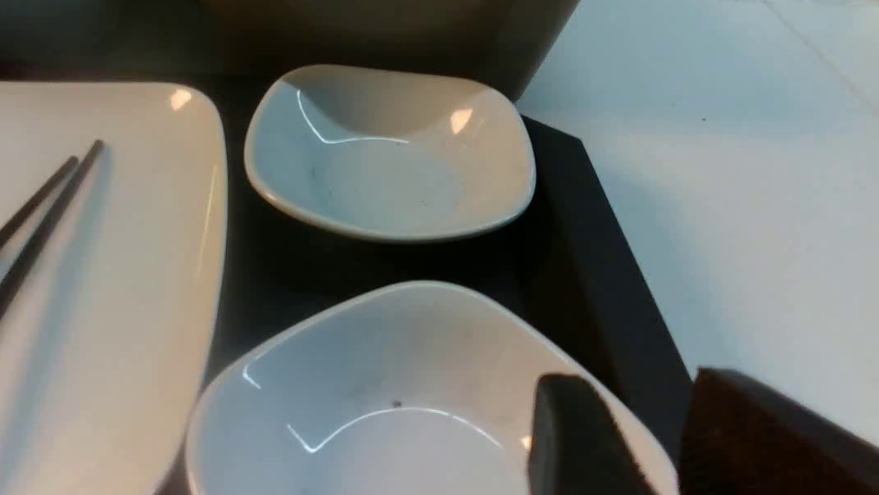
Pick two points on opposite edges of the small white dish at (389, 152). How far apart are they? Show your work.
True span ≈ 12.5 cm
Edges: (246, 141), (534, 171)
Apparent span = sqrt((534 - 246)^2 + (171 - 141)^2) = 290 px
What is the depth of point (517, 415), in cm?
24.7
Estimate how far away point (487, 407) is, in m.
0.25
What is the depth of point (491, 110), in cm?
36.2
